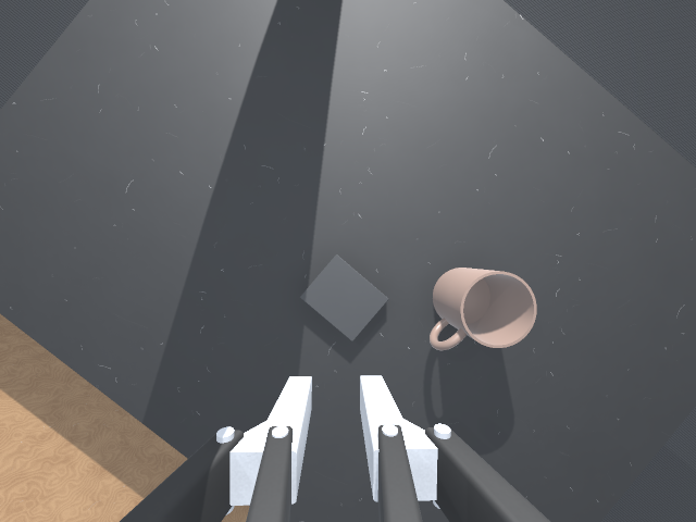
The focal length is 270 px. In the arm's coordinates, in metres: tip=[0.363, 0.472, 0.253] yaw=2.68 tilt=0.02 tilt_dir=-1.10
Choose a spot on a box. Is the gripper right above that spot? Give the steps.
Box: pixel (344, 298)
Where the gripper would land: (340, 301)
Error right in the picture: about 0.005 m
Error up in the picture: about 0.004 m
Picture right, in the arm's axes = (cos(yaw), sin(yaw)) = (cos(2.68), sin(2.68)) = (-0.895, 0.445)
Picture up, in the arm's axes = (-sin(yaw), cos(yaw)) = (-0.445, -0.895)
Move = error right * picture right + error up * picture up = 0.005 * (-0.895, 0.445) + 0.004 * (-0.445, -0.895) = (-0.006, -0.001) m
Target = tip + move = (0.363, 0.472) + (-0.006, -0.001) = (0.357, 0.471) m
Distance to move = sqrt((-0.006)^2 + (-0.001)^2) = 0.006 m
Lined up (within 0.02 m)? 0.006 < 0.02, so yes
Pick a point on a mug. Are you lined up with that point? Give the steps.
Mug: pixel (485, 308)
Where the gripper would land: (340, 301)
Error right in the picture: about 0.200 m
Error up in the picture: about -0.011 m
Picture right, in the arm's axes = (cos(yaw), sin(yaw)) = (cos(2.68), sin(2.68)) = (-0.895, 0.445)
Picture up, in the arm's axes = (-sin(yaw), cos(yaw)) = (-0.445, -0.895)
Move = error right * picture right + error up * picture up = 0.200 * (-0.895, 0.445) + (-0.011) * (-0.445, -0.895) = (-0.174, 0.099) m
Target = tip + move = (0.363, 0.472) + (-0.174, 0.099) = (0.189, 0.571) m
Distance to move = sqrt((-0.174)^2 + 0.099^2) = 0.200 m
Lined up (within 0.02 m)? 0.200 >= 0.02, so no
